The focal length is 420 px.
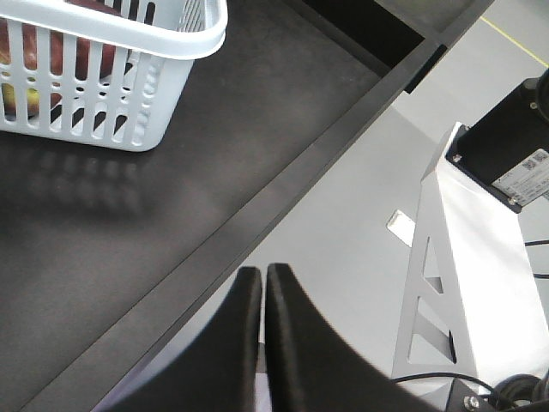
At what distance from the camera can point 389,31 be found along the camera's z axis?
2.227ft

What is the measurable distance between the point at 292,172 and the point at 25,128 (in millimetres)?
226

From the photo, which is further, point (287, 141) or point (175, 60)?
point (287, 141)

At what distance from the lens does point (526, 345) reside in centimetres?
35.5

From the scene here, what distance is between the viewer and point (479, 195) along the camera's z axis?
43.9 centimetres

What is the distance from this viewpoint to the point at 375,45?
70.0 centimetres

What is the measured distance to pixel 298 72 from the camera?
596 mm

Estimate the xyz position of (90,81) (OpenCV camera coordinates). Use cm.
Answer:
(-13.1, -7.9, 30.8)

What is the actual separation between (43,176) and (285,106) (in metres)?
0.29

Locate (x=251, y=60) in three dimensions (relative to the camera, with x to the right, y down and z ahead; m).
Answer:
(-0.025, -0.176, 0.574)

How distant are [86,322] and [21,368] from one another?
4.6 centimetres

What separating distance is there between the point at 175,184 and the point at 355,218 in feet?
3.90

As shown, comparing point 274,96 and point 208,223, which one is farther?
point 274,96

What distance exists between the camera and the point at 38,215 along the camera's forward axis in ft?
1.09

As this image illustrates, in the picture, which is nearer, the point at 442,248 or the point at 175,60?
the point at 175,60

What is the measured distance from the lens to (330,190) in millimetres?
1552

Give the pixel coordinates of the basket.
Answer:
[129, 51]

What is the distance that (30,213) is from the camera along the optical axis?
33.3 cm
